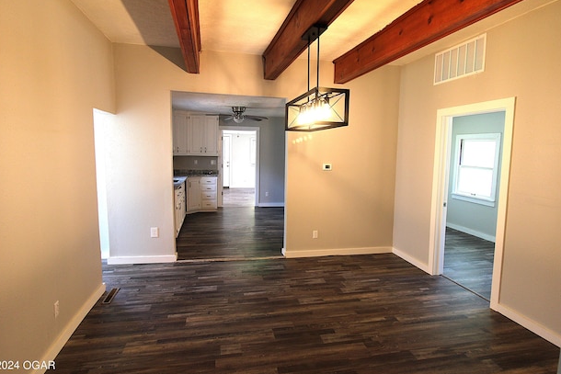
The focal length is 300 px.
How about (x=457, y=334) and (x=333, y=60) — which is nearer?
(x=457, y=334)

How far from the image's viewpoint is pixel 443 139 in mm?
3711

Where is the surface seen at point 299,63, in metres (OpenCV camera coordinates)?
(0.26, -1.71, 4.21)

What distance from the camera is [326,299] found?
3187 mm

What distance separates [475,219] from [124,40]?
21.2 feet

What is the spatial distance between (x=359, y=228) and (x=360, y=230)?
0.04m

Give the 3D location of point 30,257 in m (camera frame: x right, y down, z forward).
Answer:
(-1.61, 0.46, 1.96)

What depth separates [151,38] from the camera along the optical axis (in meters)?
3.53

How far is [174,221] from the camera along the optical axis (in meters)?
4.22

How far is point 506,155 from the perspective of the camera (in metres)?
2.87

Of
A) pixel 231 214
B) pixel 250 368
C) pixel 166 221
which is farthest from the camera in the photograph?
pixel 231 214

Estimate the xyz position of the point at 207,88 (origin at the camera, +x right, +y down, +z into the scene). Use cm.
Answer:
(-97, -130, 402)

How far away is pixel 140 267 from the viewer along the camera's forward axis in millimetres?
3914

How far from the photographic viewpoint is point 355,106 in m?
4.41

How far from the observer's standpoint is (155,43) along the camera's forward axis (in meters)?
3.72

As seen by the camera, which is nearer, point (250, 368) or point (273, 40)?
point (250, 368)

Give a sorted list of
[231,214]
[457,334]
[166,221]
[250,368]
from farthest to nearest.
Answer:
[231,214] → [166,221] → [457,334] → [250,368]

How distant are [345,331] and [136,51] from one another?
392 centimetres

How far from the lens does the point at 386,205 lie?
4.65 metres

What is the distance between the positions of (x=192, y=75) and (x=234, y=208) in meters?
4.78

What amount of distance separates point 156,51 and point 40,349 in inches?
131

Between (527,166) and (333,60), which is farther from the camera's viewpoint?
(333,60)

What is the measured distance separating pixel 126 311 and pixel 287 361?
165 cm
